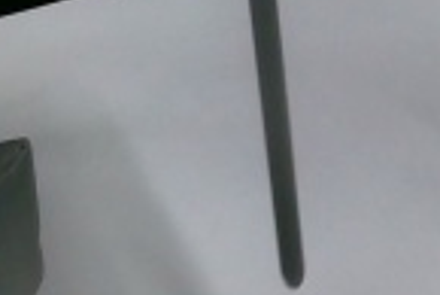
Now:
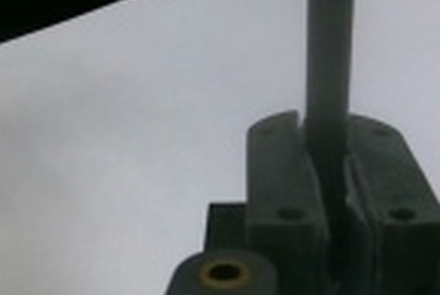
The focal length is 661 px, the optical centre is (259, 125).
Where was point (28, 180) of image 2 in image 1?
[224, 99]
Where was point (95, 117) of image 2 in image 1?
[294, 40]
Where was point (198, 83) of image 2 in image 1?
[411, 13]
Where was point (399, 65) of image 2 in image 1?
out of view
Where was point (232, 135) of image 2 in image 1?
out of view
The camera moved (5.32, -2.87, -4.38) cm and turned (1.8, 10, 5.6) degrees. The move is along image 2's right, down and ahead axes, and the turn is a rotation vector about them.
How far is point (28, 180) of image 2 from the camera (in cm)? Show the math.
In image 1: (224, 99)
Lens distortion: small
Corrected for the turn = (224, 99) rotated by (-1.8, -10, -5.6) degrees = (105, 129)
Parallax in x = 105 - 28 = 77 px
Pixels from centre = 105 - 259 = -154 px
Depth = (focal length * move right - pixels from centre * move ahead) / parallax = (661 * 5.32 - (-154) * (-4.38)) / 77 = (3516.52 - 674.52) / 77 = 2842 / 77 = 36.9 cm
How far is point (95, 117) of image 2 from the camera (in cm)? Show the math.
In image 1: (294, 40)
Lens distortion: small
Corrected for the turn = (294, 40) rotated by (-1.8, -10, -5.6) degrees = (171, 63)
Parallax in x = 171 - 95 = 76 px
Pixels from centre = 171 - 259 = -88 px
Depth = (focal length * move right - pixels from centre * move ahead) / parallax = (661 * 5.32 - (-88) * (-4.38)) / 76 = (3516.52 - 385.44) / 76 = 3131.08 / 76 = 41.2 cm
